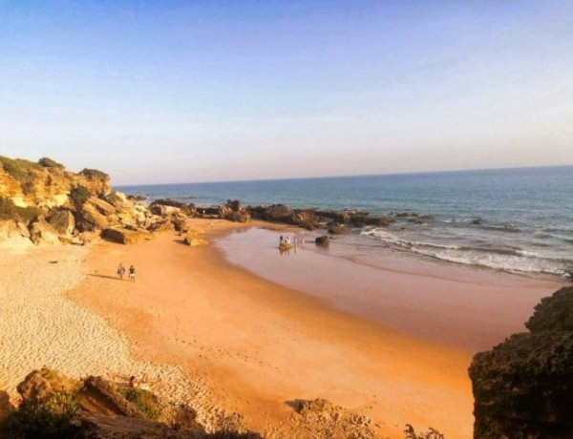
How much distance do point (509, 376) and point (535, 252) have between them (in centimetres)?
3528

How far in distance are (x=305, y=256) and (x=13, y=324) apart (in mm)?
23130

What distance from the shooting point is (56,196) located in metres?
42.9

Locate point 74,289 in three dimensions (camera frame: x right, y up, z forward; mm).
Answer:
(-13017, -4300, 24000)

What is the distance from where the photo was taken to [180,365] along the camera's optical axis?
15.1 m

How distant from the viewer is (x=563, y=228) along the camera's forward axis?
44250 mm

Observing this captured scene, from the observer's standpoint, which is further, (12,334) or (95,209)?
(95,209)

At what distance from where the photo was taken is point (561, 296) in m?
6.47

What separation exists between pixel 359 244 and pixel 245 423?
103 feet

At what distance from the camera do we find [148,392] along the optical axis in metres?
11.1

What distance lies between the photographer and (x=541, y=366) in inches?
185

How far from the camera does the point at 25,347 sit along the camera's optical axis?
15.8m

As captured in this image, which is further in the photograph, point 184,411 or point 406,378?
point 406,378

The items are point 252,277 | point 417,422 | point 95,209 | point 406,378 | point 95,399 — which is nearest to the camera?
point 95,399

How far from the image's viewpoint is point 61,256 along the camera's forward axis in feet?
104

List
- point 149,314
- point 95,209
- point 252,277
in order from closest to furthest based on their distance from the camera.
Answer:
point 149,314
point 252,277
point 95,209

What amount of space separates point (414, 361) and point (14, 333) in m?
17.1

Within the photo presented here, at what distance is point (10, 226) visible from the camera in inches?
1323

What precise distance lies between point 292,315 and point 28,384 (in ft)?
43.7

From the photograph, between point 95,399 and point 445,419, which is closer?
point 95,399

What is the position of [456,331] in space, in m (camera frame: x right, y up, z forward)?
(8.20, -5.40, 18.84)

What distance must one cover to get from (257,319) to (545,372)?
16441 millimetres

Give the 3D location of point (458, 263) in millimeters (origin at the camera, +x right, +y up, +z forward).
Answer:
(13743, -3541, 31234)
